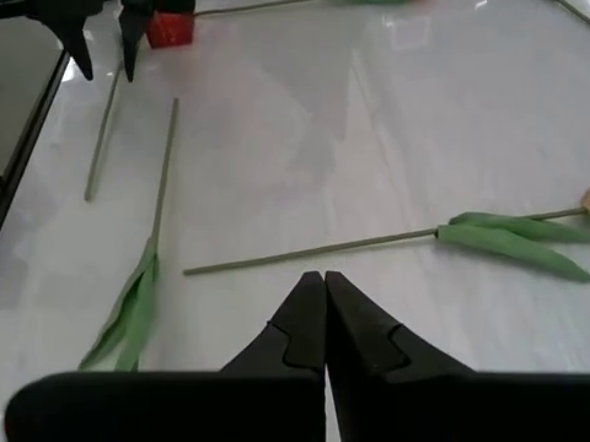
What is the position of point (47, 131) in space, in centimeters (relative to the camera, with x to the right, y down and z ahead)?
(-26.1, -9.4, 40.8)

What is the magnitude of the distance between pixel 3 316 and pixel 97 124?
20.8 centimetres

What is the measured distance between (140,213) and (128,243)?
0.030 meters

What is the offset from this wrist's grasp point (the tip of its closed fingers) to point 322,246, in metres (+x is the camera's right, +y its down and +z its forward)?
(0.013, -0.001, 0.187)

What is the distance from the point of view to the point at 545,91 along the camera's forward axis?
0.366 m

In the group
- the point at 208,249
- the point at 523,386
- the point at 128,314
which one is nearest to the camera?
the point at 523,386

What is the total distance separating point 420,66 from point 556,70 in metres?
0.124

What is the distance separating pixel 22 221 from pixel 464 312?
0.363 m

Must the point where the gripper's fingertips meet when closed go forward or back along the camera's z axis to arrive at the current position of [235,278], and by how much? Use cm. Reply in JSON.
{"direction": "forward", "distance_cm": 17.9}

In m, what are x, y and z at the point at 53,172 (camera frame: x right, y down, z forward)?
(-0.231, -0.047, 0.372)

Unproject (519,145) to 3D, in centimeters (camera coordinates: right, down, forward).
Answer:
(18.6, -6.3, 33.3)

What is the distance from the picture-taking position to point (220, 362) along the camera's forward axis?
0.832 feet

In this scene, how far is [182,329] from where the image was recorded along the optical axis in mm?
269

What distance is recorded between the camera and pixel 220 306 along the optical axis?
0.906 feet

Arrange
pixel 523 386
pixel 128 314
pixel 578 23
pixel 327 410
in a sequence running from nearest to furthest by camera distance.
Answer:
pixel 523 386, pixel 327 410, pixel 128 314, pixel 578 23

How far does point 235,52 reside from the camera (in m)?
0.453

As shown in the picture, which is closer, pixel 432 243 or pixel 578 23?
pixel 432 243

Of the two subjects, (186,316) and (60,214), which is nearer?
(186,316)

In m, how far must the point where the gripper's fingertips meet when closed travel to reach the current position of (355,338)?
0.040

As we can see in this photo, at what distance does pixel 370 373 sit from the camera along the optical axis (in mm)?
61

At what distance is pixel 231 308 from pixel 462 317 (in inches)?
6.01

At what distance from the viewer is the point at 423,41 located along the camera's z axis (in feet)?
1.405

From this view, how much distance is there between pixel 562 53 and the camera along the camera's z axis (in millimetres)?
394

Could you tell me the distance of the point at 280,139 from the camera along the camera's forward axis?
0.364 metres

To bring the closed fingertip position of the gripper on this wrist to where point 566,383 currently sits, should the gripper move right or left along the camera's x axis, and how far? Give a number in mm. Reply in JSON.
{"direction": "right", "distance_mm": 16}

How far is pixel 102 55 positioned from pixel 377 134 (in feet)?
1.182

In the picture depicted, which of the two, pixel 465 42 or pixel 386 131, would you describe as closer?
pixel 386 131
